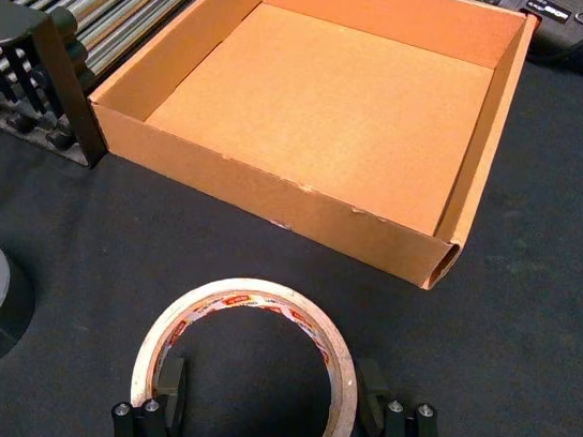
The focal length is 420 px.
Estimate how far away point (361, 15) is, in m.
0.32
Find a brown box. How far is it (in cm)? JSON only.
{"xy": [337, 109], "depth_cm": 27.5}
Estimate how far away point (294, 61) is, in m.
0.30
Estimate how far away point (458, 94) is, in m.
0.28
